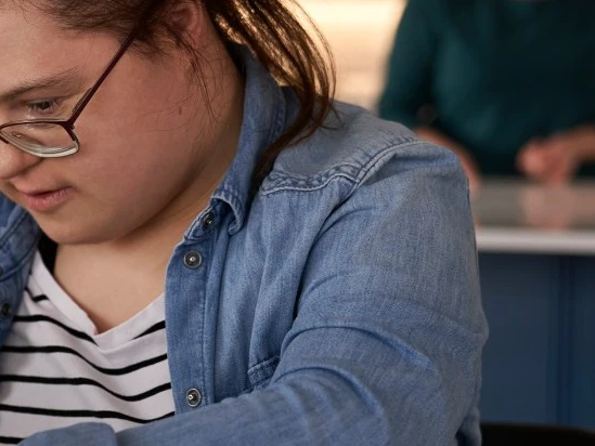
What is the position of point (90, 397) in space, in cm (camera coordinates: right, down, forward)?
(-15, 13, 117)

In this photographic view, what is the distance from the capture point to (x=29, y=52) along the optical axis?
1000 millimetres

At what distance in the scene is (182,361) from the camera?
110 centimetres

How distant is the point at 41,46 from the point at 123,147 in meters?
0.09

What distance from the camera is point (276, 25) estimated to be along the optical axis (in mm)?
1201

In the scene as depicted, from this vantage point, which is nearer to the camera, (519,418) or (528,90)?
(519,418)

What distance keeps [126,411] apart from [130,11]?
30cm

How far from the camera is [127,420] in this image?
1.15 meters

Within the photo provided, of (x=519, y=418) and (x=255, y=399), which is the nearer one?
(x=255, y=399)

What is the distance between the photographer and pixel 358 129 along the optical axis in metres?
1.14

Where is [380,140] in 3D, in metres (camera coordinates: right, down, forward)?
(0.06, -0.06, 1.09)

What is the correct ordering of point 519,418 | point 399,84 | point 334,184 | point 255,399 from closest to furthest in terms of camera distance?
1. point 255,399
2. point 334,184
3. point 519,418
4. point 399,84

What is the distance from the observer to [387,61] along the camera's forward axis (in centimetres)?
328

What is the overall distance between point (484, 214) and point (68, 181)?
1612mm

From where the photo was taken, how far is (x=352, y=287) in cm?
95

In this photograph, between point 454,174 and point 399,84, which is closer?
point 454,174

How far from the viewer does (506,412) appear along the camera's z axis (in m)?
2.48

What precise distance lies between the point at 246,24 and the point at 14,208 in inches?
9.3

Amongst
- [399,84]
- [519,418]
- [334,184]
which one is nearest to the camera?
[334,184]

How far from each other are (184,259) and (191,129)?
9cm

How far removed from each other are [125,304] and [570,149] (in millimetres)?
1898

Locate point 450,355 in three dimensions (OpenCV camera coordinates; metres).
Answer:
(0.09, 0.08, 0.94)

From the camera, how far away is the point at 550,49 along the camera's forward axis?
10.7 ft
